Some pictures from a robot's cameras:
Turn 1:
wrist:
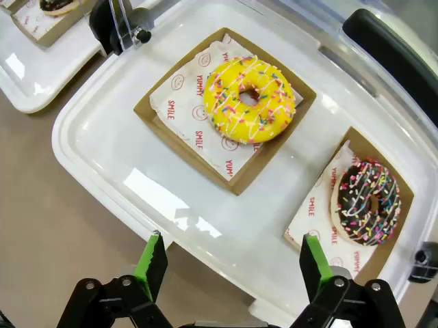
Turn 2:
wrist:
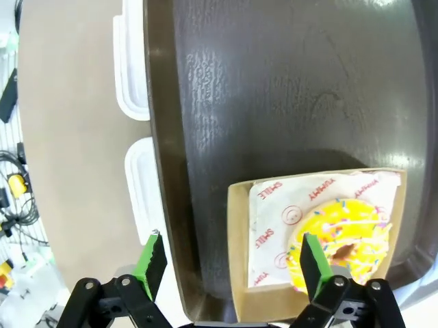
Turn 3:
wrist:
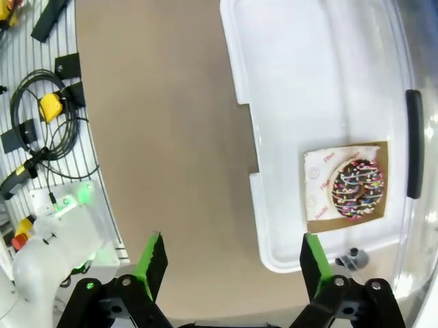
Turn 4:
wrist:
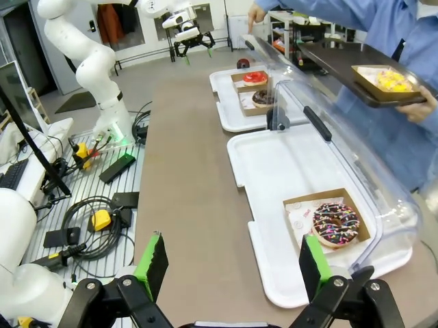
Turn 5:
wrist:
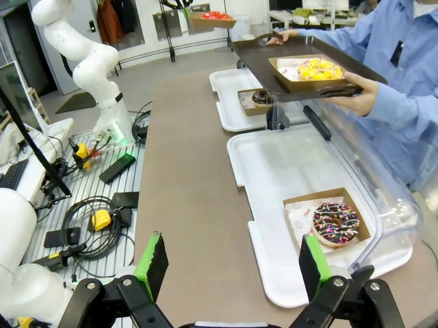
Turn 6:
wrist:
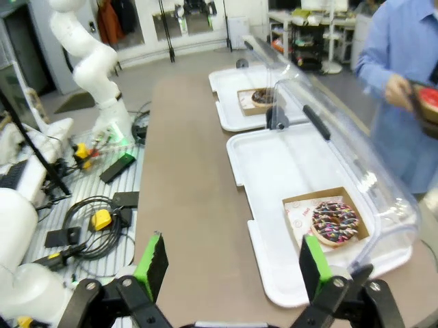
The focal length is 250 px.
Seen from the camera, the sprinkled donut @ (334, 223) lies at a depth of 421 mm.
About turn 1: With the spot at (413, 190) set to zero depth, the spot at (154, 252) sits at -150 mm.
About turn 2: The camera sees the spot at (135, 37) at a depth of 343 mm.
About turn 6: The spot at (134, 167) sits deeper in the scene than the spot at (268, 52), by 208 mm.
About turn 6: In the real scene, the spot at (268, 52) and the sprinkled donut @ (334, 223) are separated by 541 mm, point to point.
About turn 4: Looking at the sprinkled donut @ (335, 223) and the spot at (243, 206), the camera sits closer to the sprinkled donut @ (335, 223).
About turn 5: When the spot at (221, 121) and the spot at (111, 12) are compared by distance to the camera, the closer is the spot at (221, 121).
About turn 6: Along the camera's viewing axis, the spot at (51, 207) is 725 mm out.
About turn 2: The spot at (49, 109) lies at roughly 374 mm from the camera.
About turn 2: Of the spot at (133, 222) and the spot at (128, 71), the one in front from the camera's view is the spot at (128, 71).
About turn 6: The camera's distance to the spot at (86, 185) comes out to 867 mm.
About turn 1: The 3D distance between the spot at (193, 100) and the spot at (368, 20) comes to 209 mm.
